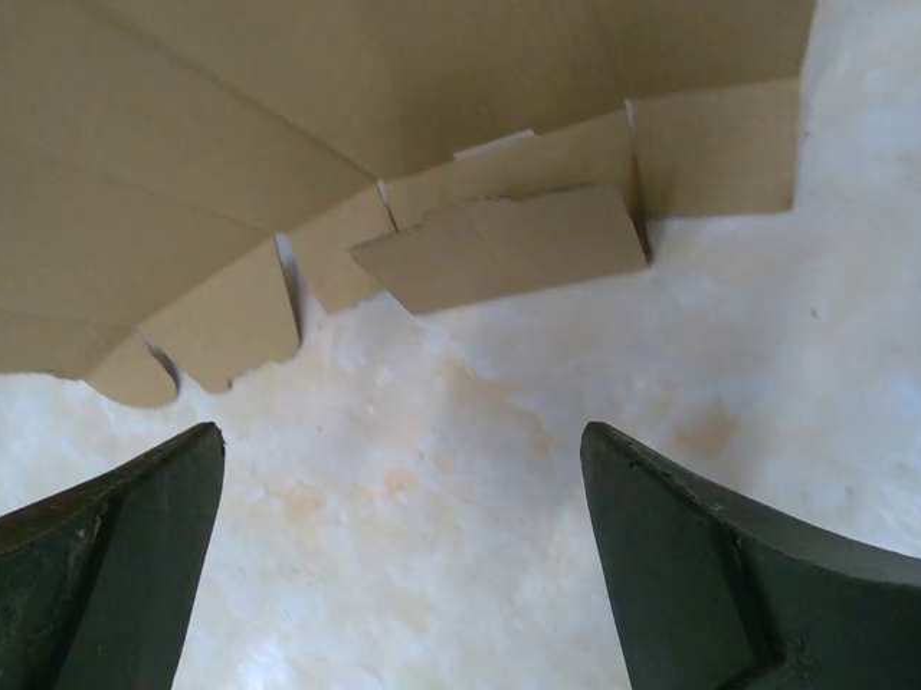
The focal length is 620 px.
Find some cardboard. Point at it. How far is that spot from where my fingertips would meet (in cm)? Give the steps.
Where the fingertips would meet: at (402, 435), depth ≈ 14.9 cm
Cardboard: at (497, 247), depth ≈ 20.0 cm
Forward = object depth − fingertip depth = 20.0 − 14.9 = 5.1 cm
Right of the fingertips ≈ 2.9 cm
Down from the fingertips ≈ -5.3 cm
Total distance = √(forward² + right² + down²) = √(5.1² + 2.9² + (-5.3)²) = 7.9 cm
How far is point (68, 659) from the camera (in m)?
0.08
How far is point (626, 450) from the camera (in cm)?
12.1
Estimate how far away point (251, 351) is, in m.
0.27
